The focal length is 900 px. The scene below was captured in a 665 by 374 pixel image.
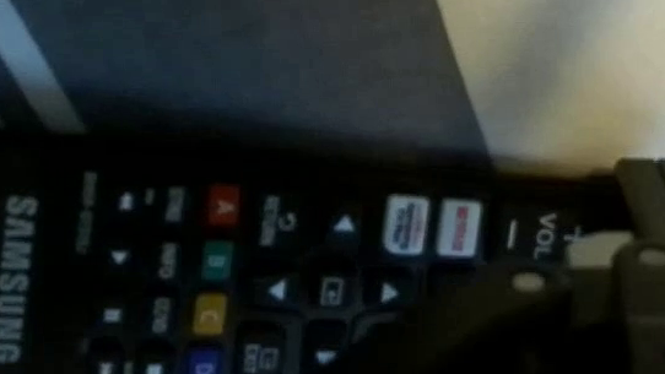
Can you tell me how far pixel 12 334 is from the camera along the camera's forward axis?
14.9cm

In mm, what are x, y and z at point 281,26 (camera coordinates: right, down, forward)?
(-8, -26, 149)

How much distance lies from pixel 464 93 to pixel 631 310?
6.1cm

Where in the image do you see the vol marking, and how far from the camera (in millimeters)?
(546, 234), 161 millimeters

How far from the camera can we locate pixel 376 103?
155 millimetres

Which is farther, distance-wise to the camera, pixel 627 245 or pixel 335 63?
pixel 335 63

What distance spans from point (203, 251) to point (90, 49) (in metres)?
0.04

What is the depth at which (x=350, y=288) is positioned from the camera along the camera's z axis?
157 millimetres

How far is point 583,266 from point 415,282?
3.7cm

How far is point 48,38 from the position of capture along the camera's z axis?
0.14 meters

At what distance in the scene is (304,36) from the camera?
0.493ft

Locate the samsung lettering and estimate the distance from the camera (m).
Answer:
(12, 281), 0.147 m

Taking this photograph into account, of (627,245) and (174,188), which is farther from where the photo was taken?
(174,188)

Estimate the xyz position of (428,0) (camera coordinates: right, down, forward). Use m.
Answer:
(0.016, -0.032, 0.152)

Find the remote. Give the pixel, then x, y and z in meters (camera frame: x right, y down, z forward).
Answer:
(239,270), at (-0.014, 0.013, 0.152)

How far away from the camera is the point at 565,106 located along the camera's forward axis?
0.527 feet

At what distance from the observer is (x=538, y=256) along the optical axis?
0.16 m

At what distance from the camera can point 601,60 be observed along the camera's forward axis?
159 mm

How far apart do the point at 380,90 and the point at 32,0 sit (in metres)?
0.06

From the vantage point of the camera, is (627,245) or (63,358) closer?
(627,245)
